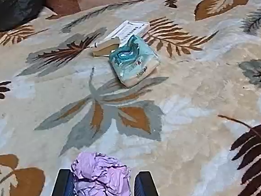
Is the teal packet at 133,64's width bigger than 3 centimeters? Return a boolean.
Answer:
true
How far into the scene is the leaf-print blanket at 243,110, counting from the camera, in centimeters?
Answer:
27.6 centimeters
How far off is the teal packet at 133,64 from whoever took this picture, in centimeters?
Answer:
35.5 centimeters
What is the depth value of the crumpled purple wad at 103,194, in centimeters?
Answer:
11.6 centimeters
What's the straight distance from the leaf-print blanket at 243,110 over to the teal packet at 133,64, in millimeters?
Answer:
151 millimeters
